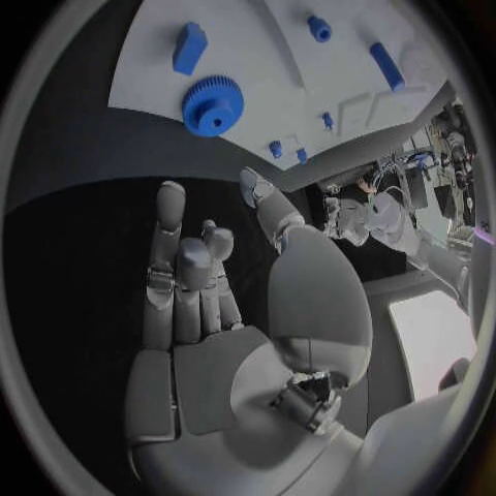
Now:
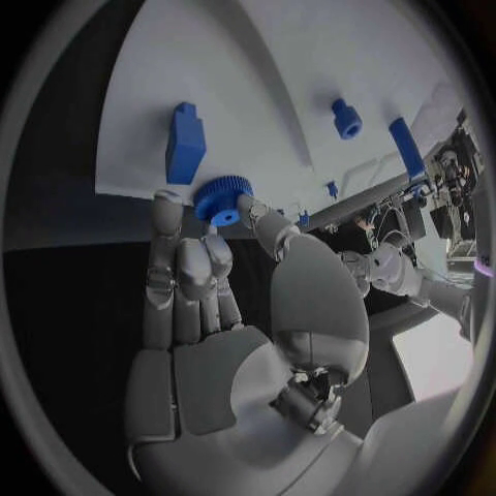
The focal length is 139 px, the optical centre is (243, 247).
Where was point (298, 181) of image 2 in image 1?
[292, 105]
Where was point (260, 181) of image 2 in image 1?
[256, 100]
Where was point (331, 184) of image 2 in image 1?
[326, 115]
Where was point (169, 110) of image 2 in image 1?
[179, 28]
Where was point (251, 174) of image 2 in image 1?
[246, 90]
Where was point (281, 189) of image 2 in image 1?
[276, 113]
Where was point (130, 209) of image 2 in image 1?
[134, 134]
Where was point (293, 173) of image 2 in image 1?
[286, 94]
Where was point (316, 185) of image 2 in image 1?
[311, 114]
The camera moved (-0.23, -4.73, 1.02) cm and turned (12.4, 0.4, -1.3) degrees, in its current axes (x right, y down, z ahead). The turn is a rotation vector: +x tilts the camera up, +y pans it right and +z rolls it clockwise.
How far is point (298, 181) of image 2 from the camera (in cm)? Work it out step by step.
In image 1: (292, 105)
Lens distortion: too large to triangulate
Estimated depth ~ 15.6 cm
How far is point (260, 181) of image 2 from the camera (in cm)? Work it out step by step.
In image 1: (256, 100)
Lens distortion: too large to triangulate
Estimated depth ~ 13.8 cm
